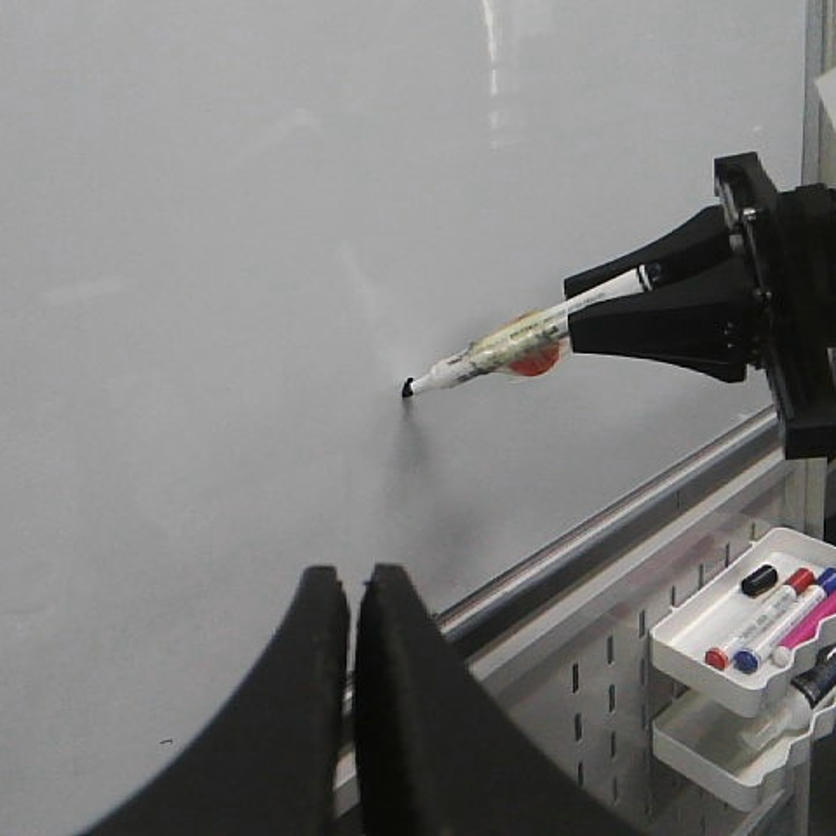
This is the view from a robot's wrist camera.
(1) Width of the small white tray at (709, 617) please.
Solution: Around 9.6 cm
